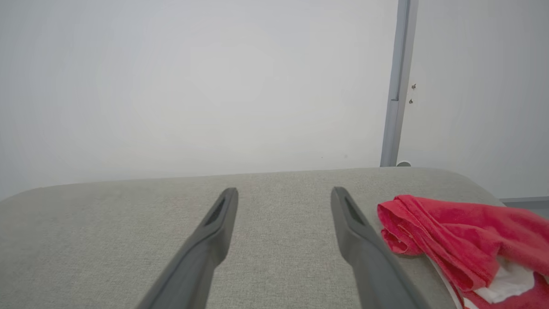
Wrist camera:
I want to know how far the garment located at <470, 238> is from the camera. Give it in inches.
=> 8.5
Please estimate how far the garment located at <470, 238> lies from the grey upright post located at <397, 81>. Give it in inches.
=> 17.1
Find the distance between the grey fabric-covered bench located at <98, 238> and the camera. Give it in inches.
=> 13.3
